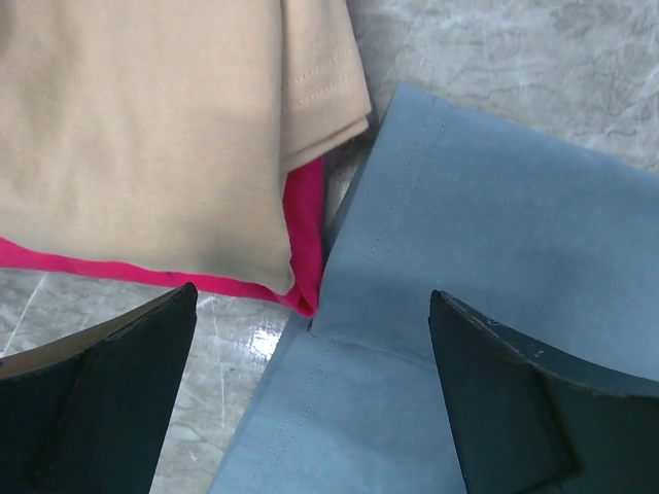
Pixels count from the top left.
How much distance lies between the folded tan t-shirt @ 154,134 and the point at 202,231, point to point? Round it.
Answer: Approximately 3 cm.
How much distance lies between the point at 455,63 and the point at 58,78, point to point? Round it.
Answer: Approximately 15 cm.
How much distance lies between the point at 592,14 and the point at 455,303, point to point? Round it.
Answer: Approximately 13 cm.
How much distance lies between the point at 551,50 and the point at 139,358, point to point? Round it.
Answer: Approximately 19 cm.
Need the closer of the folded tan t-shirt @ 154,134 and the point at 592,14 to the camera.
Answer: The folded tan t-shirt @ 154,134 is nearer.
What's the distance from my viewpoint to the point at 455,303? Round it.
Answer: Approximately 13 cm.
